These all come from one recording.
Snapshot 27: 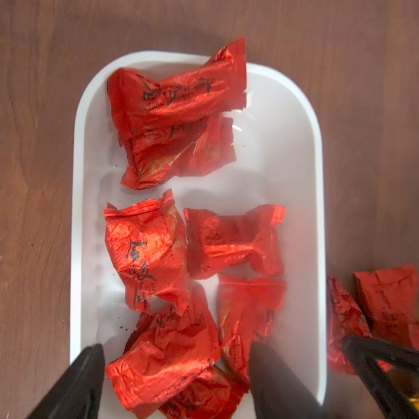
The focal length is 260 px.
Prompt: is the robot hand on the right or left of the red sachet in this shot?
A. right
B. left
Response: A

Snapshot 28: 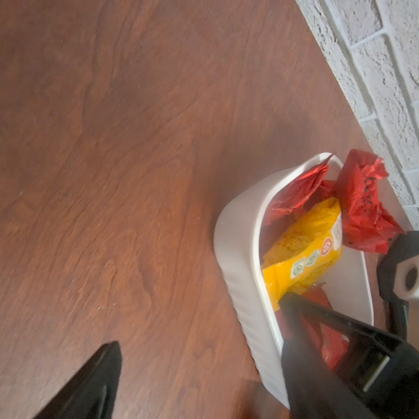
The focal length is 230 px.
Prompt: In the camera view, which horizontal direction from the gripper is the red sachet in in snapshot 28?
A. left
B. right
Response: B

